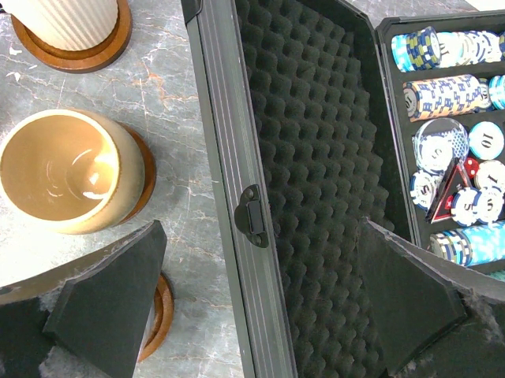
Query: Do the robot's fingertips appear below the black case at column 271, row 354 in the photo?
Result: No.
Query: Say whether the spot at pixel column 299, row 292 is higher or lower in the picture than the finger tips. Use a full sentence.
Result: In the picture, the spot at pixel column 299, row 292 appears lower than the finger tips.
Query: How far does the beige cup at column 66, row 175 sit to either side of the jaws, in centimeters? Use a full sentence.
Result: To be in line with the beige cup at column 66, row 175, the fingertips should slide 17.7 centimeters left.
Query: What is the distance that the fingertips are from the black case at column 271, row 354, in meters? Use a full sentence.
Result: Measured at the fingertips, my distance to the black case at column 271, row 354 is 0.081 meters.
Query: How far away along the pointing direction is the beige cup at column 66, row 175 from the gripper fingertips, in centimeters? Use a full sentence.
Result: Looking down the gripper's axis, the fingertips are behind the beige cup at column 66, row 175 by 12.3 centimeters.
